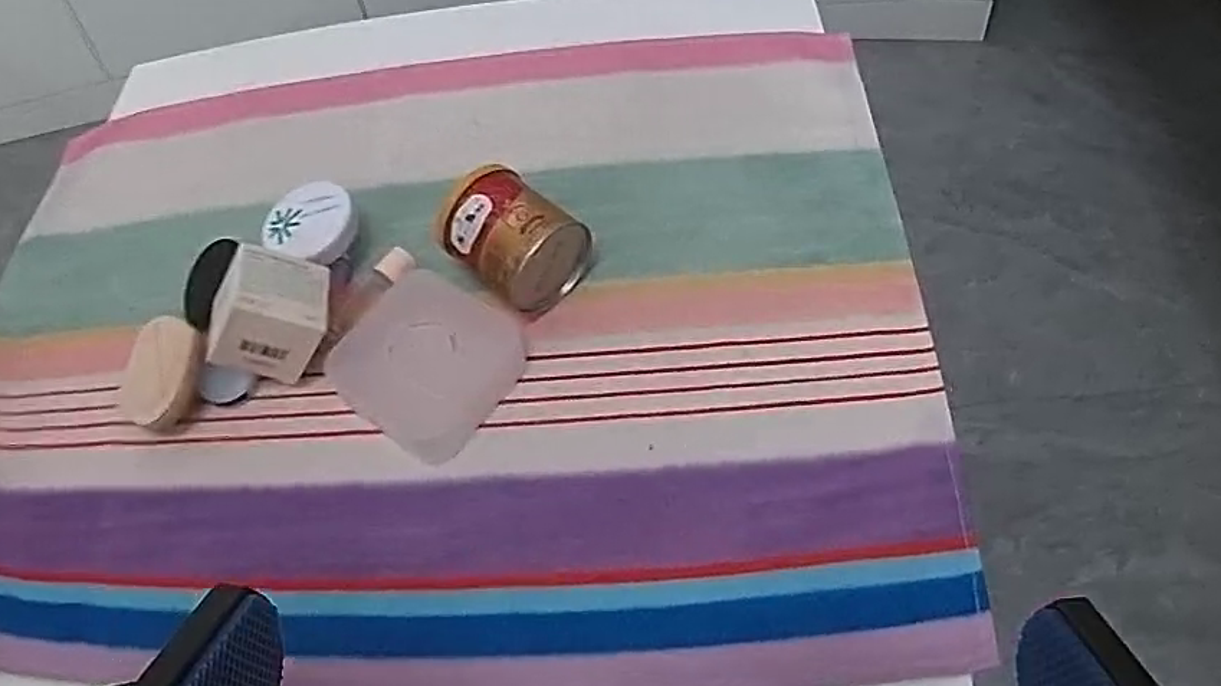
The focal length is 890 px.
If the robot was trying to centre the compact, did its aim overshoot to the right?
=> Yes.
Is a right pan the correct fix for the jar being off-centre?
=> No.
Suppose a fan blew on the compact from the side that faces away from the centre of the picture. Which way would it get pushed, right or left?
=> Right.
